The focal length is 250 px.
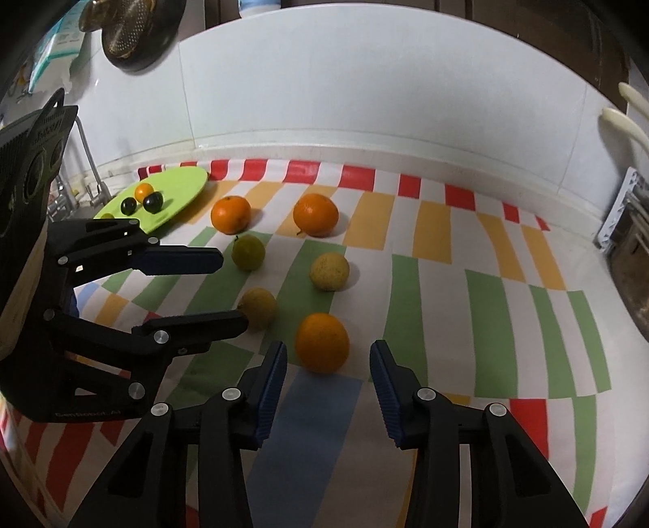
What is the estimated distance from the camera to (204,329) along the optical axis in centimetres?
10.7

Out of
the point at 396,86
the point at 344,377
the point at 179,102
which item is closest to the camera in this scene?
the point at 344,377

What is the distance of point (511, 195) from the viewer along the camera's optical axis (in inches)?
10.30

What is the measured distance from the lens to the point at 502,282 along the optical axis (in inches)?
7.36

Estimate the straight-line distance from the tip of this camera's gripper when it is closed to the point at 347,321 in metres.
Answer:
0.039

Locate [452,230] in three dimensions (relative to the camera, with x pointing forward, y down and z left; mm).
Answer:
(236, -51, -130)

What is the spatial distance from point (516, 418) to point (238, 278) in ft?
0.756

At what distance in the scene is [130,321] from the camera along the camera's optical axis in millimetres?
161

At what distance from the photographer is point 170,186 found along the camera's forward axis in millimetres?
316

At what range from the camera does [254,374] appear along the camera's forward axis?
0.091m

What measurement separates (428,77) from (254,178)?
268mm

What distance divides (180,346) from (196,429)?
4.6 centimetres

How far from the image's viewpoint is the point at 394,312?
6.71 inches

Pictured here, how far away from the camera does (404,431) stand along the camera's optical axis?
64mm

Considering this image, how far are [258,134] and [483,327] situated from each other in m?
0.362

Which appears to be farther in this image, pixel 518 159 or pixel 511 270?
pixel 518 159

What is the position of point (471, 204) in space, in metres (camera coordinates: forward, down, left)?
(0.266, -0.094, -0.180)

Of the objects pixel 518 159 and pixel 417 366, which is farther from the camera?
pixel 518 159

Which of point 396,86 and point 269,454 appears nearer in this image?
point 269,454

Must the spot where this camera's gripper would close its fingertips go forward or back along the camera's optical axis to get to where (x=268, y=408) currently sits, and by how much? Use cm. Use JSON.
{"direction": "back", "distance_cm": 5.1}

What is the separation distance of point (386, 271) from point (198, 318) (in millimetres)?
144

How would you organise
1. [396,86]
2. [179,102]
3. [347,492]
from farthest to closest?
[179,102] > [396,86] > [347,492]

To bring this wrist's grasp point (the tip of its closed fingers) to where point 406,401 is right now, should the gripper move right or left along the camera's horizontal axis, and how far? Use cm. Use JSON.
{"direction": "right", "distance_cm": 2.5}

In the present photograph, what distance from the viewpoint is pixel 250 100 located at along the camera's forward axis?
27.1cm

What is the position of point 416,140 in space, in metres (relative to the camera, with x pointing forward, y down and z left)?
(0.272, -0.178, -0.113)

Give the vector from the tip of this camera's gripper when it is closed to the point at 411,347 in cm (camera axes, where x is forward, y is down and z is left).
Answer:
(2.2, 0.7, -5.2)

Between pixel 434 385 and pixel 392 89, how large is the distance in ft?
1.012
